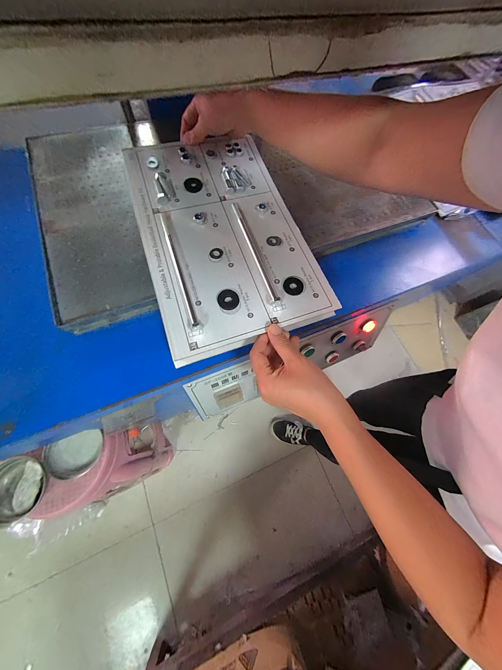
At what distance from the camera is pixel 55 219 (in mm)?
375

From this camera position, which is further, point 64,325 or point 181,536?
point 181,536

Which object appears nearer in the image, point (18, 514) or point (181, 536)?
point (18, 514)

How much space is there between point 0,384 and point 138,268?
0.249 metres

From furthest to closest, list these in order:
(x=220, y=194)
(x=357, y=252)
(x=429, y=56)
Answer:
(x=357, y=252) > (x=220, y=194) > (x=429, y=56)

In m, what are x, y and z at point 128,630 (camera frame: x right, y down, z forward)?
(-0.504, 1.207, 0.975)

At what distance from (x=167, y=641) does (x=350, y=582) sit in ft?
2.625

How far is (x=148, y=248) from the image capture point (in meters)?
0.352

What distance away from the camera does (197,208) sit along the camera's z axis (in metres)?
0.375

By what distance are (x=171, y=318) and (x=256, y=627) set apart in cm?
127.6

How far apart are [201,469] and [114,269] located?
3.685 ft

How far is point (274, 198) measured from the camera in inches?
15.49

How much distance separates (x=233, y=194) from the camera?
1.274ft

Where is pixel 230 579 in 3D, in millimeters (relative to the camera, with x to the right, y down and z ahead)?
(-90, 1088, 1051)

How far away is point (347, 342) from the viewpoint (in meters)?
0.515

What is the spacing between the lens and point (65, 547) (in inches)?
40.83

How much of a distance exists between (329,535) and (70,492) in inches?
43.27

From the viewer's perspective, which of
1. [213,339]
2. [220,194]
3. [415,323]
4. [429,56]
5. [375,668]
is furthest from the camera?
[415,323]

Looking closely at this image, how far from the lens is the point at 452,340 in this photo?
1.674m

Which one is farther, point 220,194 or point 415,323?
point 415,323

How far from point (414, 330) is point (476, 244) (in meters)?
1.238

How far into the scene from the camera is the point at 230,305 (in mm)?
319

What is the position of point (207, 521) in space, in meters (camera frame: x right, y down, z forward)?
(-0.203, 0.878, 1.104)
